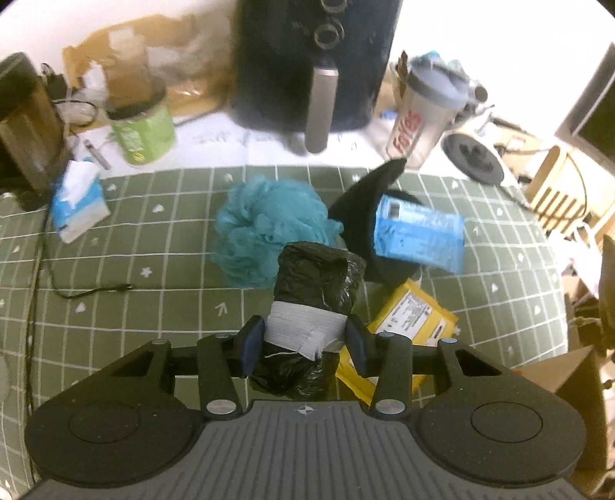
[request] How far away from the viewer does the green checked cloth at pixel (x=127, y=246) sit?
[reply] ~320 mm
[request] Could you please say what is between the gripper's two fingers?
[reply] A black plastic bundle with a pale band around it is between the gripper's fingers.
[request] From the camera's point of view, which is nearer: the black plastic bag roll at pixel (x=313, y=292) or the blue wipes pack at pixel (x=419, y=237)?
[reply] the black plastic bag roll
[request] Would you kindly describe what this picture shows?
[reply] A dark gripper is around a black plastic bundle with a pale band, above a table with a green checked cloth that also holds a crumpled teal item, a blue pack and a yellow pack, with a dark appliance and a shaker-like cup behind them.
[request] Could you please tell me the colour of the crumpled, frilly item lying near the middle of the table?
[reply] Teal blue
